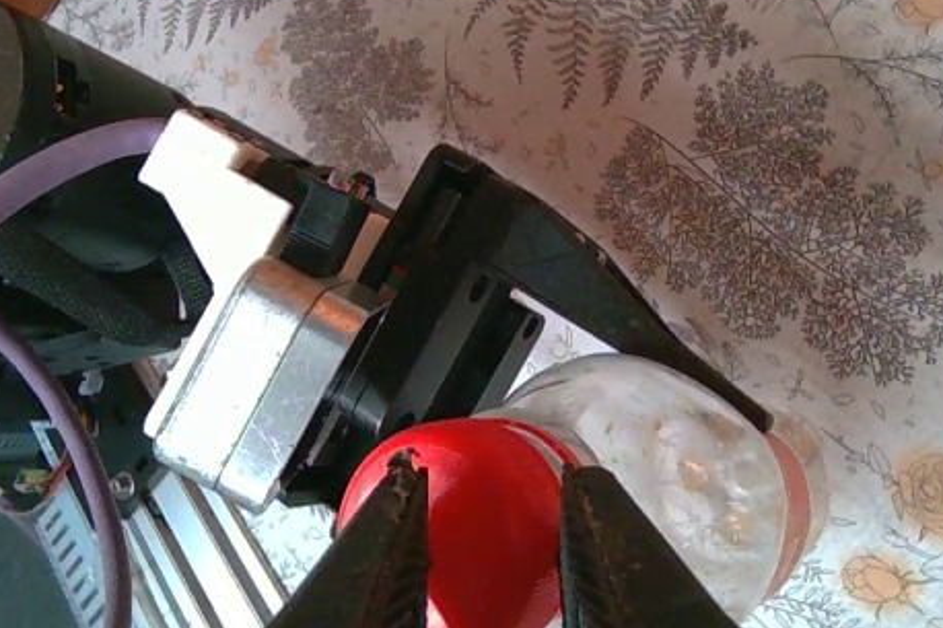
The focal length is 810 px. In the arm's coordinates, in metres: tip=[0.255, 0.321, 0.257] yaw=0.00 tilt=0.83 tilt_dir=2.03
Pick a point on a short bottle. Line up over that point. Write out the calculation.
Short bottle: pixel (694, 480)
Where the gripper would land: (513, 506)
Error right in the image ≈ 0.005 m
Error up in the image ≈ -0.001 m
Image right, in the arm's axes = (cos(yaw), sin(yaw)) = (cos(0.00), sin(0.00)) = (1.000, 0.000)
Image up, in the arm's axes = (-sin(yaw), cos(yaw)) = (0.000, 1.000)
Move = error right × image right + error up × image up = 0.005 × (1.000, 0.000) + (-0.001) × (0.000, 1.000) = (0.005, -0.001) m
Target = tip + move = (0.255, 0.321) + (0.005, -0.001) = (0.260, 0.320) m
Distance to move = √(0.005² + (-0.001)²) = 0.005 m
Already lined up (within 0.02 m)? 0.005 < 0.02, so yes
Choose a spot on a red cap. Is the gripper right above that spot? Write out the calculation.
Red cap: pixel (468, 542)
Where the gripper would land: (513, 506)
Error right in the image ≈ -0.005 m
Error up in the image ≈ -0.005 m
Image right, in the arm's axes = (cos(yaw), sin(yaw)) = (cos(0.00), sin(0.00)) = (1.000, 0.000)
Image up, in the arm's axes = (-sin(yaw), cos(yaw)) = (0.000, 1.000)
Move = error right × image right + error up × image up = -0.005 × (1.000, 0.000) + (-0.005) × (0.000, 1.000) = (-0.005, -0.005) m
Target = tip + move = (0.255, 0.321) + (-0.005, -0.005) = (0.250, 0.316) m
Distance to move = √((-0.005)² + (-0.005)²) = 0.007 m
Lined up (within 0.02 m)? 0.007 < 0.02, so yes
